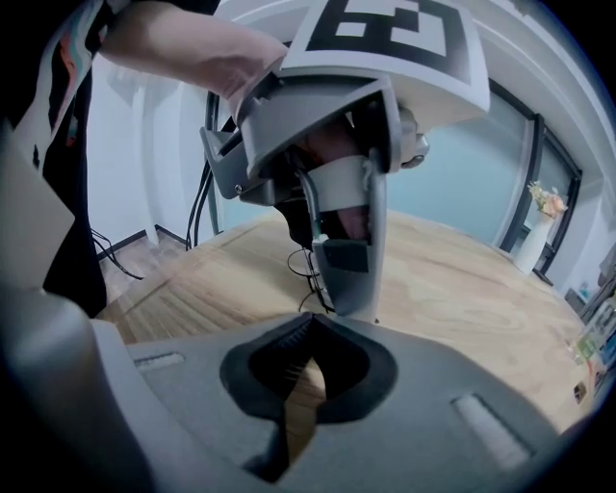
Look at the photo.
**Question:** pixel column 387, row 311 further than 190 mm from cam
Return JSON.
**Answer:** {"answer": false}

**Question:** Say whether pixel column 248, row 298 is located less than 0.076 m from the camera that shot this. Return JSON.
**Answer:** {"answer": false}

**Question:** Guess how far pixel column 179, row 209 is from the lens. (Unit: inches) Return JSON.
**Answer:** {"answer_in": 53.9}

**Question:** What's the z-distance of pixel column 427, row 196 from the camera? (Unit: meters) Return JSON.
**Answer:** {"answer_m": 0.766}

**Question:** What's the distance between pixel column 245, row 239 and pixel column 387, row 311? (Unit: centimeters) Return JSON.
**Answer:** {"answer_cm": 21.5}

